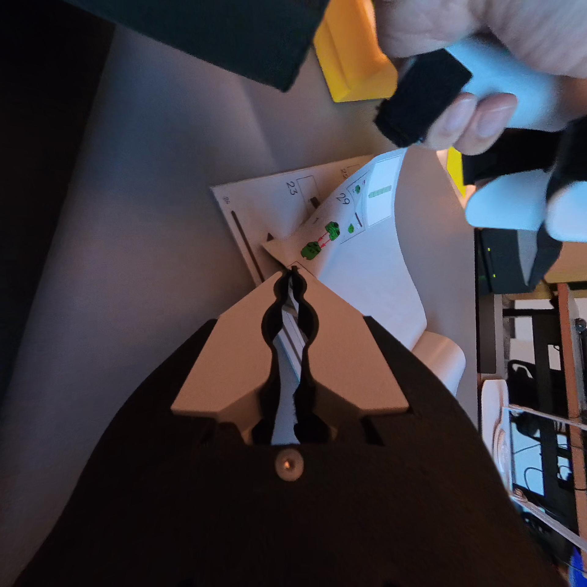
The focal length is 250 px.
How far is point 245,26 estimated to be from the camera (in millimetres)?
61

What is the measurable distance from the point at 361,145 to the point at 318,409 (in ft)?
0.78

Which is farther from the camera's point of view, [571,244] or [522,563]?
[571,244]

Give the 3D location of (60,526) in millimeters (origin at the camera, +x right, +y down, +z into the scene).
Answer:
(-43, 43, 46)

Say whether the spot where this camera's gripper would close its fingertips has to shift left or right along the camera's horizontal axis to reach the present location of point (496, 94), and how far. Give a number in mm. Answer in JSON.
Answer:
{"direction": "right", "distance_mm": 84}

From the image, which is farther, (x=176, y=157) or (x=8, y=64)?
(x=176, y=157)

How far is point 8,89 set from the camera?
73 mm

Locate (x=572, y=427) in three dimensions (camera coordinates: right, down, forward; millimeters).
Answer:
(1215, 582, 1072)

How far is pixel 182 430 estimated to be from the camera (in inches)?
2.37

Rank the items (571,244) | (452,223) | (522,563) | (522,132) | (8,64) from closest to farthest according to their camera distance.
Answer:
1. (522,563)
2. (8,64)
3. (522,132)
4. (452,223)
5. (571,244)

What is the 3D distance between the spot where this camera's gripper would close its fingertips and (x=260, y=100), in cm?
11.3

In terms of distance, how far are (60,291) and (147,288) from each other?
0.03 m

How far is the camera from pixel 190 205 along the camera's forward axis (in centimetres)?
12.5

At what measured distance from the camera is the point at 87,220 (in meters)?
0.10

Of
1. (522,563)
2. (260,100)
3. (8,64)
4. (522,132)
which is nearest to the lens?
(522,563)

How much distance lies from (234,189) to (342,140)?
0.12 m

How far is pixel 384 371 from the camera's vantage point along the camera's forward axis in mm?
75

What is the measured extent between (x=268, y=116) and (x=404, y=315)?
0.690 ft

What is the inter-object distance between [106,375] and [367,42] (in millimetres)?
242

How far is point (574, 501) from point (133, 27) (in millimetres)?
1851

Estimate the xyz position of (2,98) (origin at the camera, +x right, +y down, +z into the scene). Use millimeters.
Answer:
(-85, -57, 72)

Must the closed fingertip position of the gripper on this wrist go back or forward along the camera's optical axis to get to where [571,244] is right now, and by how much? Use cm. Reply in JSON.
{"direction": "forward", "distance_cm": 464.1}

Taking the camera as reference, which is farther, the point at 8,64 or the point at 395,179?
the point at 395,179

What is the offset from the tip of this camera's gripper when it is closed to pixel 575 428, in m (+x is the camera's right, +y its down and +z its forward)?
(1.222, 0.599, 0.914)

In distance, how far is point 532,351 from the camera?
3362mm

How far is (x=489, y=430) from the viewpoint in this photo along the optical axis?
0.40m

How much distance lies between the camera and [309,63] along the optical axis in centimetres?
19.1
